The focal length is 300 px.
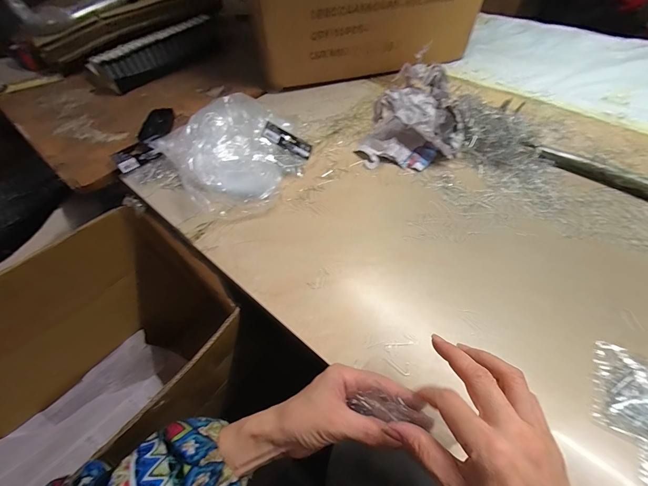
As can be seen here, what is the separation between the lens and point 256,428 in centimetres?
27.5

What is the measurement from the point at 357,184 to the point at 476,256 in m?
0.23

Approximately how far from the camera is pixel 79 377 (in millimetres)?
708

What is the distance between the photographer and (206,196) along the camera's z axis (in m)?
0.52

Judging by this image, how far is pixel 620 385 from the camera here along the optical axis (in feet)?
1.05

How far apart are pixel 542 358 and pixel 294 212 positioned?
1.277 ft

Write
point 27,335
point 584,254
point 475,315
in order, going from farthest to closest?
point 27,335 > point 584,254 > point 475,315

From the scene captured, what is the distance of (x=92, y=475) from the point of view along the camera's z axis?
283 mm

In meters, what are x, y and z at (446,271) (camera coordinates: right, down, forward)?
(0.173, 0.040, 0.422)

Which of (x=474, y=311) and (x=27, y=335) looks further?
(x=27, y=335)

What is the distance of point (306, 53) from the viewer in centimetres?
67.4

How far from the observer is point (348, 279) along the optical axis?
0.42 m

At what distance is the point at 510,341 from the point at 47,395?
93.6cm

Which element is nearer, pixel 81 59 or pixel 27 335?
pixel 27 335

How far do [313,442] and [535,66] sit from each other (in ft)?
3.12

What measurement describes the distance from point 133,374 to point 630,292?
979 millimetres

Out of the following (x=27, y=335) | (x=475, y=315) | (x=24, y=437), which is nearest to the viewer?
(x=475, y=315)

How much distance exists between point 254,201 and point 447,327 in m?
0.36

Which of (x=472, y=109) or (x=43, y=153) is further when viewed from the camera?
(x=43, y=153)

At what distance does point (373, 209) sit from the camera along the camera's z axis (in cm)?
50.2

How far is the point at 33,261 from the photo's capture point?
0.50 metres

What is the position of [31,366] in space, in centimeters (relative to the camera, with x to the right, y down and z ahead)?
(-60.9, 25.8, 62.3)

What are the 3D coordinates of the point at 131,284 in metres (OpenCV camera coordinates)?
(-0.439, 0.096, 0.683)
